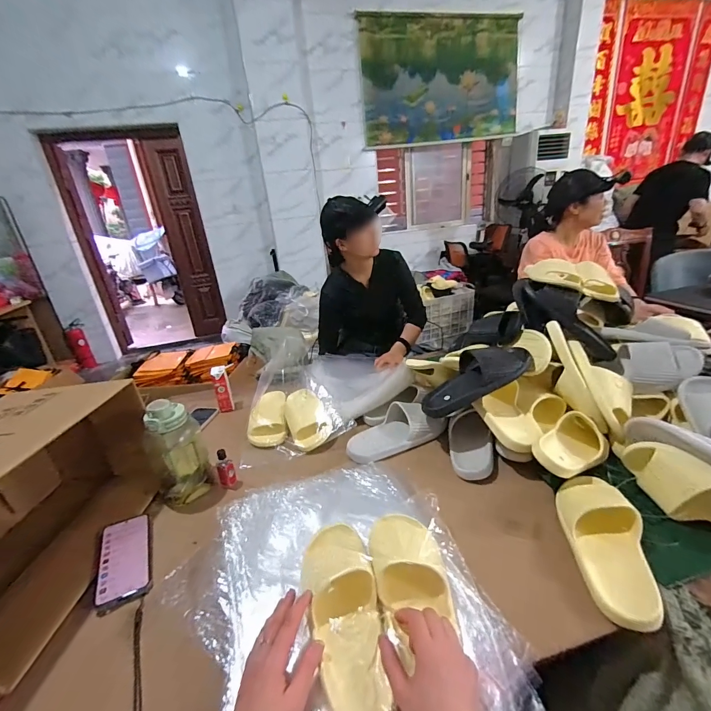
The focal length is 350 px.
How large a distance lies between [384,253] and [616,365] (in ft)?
3.122

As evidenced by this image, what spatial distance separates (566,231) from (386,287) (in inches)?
34.69

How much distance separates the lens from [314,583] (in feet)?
1.602

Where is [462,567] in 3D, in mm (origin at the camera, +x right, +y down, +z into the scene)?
(161, 318, 518)

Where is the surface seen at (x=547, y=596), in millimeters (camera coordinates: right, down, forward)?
(282, 354, 508)

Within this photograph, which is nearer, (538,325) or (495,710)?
(495,710)

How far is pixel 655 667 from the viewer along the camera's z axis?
473 millimetres

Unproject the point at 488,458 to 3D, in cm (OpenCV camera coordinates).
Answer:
(28.8, 22.3, 75.0)

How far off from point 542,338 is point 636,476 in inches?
13.10

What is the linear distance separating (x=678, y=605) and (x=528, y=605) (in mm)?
204

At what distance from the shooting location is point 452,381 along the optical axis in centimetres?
83.2

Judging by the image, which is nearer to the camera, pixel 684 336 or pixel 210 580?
pixel 210 580

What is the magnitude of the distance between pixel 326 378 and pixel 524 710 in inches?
34.44

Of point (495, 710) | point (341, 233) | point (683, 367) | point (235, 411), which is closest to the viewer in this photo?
point (495, 710)

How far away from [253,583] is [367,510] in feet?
0.741

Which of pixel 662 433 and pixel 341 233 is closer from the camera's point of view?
pixel 662 433

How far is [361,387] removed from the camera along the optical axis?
1.115 meters

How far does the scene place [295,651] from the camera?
17.84 inches

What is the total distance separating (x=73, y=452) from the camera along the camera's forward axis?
0.785m

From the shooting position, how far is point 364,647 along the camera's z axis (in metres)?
0.438

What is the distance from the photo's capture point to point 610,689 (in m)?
0.489

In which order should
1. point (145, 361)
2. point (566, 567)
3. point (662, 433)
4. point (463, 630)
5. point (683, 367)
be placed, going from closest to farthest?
point (463, 630) < point (566, 567) < point (662, 433) < point (683, 367) < point (145, 361)

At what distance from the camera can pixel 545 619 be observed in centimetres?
47.8
